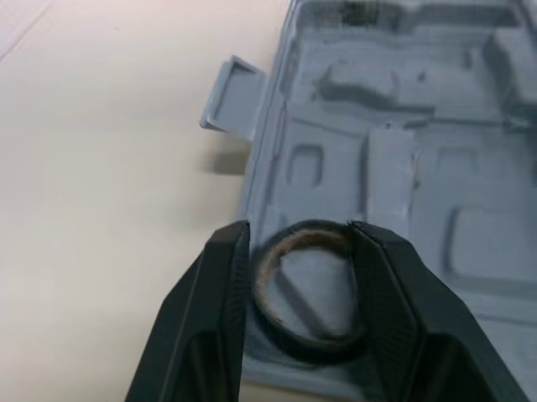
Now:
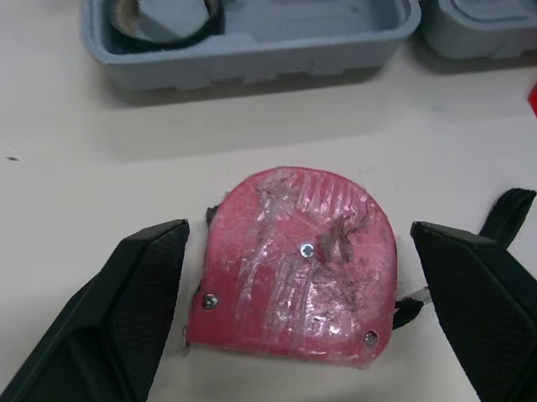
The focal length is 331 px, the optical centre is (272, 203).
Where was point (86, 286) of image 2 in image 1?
on the gripper
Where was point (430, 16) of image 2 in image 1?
out of view
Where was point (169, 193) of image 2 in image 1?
out of view
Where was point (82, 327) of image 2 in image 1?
on the gripper
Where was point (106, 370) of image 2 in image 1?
on the gripper
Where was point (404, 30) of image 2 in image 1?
out of view
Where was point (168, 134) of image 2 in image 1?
out of view
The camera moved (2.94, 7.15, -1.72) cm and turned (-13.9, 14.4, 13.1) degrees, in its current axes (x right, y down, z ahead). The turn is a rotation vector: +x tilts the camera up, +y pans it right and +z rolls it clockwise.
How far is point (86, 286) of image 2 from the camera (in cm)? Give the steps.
In image 1: it moves with the camera, so can't triangulate
Estimated depth ≈ 6.7 cm
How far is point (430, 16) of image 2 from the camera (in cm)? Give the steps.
In image 1: out of view, so can't triangulate
Estimated depth ≈ 12.3 cm
